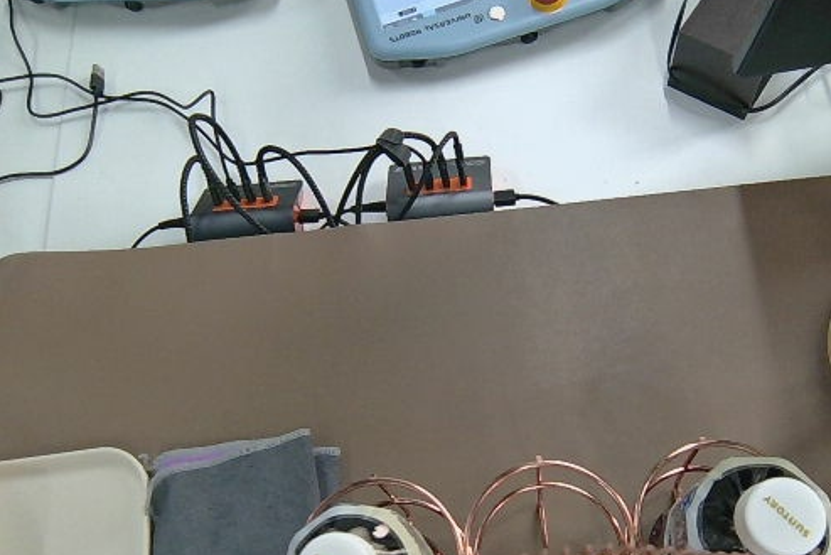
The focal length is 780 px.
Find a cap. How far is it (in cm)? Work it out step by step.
Pixel: (779, 517)
Edge pixels: (734, 519), (826, 519)
Apparent size = 826 - 734 = 92 px
True size ≈ 3.2 cm
Depth = focal length * true size / apparent size = 780 * 3.2 / 92 = 27.1 cm
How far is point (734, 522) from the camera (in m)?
0.32
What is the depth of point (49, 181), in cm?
74.7
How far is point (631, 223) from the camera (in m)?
0.57
